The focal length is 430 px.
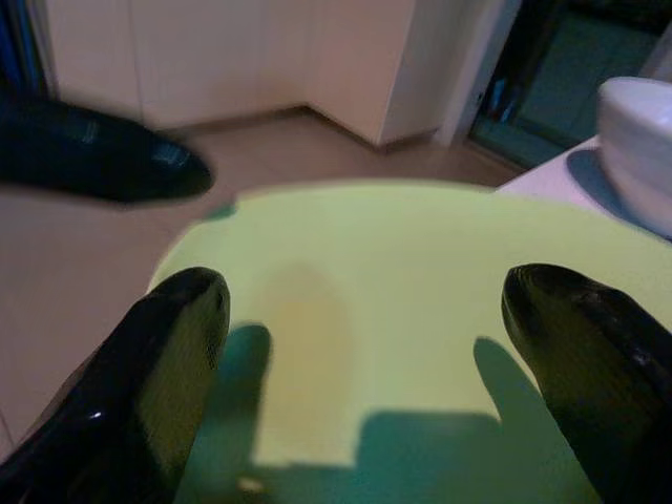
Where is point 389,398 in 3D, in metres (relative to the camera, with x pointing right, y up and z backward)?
(0.016, -0.043, -0.116)

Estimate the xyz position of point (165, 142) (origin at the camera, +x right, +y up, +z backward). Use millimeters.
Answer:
(-52, 32, -133)

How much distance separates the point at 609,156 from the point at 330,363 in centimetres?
24.5

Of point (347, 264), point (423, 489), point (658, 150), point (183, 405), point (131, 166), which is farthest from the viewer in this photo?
point (658, 150)

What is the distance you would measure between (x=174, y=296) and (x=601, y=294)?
0.079 m

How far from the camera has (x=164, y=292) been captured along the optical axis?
3.19 inches

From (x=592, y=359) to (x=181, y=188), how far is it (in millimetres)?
121

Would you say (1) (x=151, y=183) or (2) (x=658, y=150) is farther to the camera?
(2) (x=658, y=150)

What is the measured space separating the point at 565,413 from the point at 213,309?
7.4cm

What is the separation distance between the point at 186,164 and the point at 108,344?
0.083 meters

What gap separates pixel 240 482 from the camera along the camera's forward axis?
9.0cm

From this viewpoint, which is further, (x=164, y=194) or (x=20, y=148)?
(x=164, y=194)

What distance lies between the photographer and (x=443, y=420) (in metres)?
0.114

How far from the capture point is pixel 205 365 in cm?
8.5

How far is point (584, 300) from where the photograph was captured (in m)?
0.076

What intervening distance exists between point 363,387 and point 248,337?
0.035 meters

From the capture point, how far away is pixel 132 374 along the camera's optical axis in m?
0.061

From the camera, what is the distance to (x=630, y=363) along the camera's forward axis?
0.063 m

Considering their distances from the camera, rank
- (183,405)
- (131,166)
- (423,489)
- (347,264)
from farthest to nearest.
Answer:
(347,264) → (131,166) → (423,489) → (183,405)

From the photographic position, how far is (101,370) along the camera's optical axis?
6.1cm

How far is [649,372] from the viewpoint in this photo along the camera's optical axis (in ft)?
0.198

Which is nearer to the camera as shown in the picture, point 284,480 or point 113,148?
point 284,480

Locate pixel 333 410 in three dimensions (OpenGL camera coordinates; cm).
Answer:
(0.0, -4.4, -11.1)
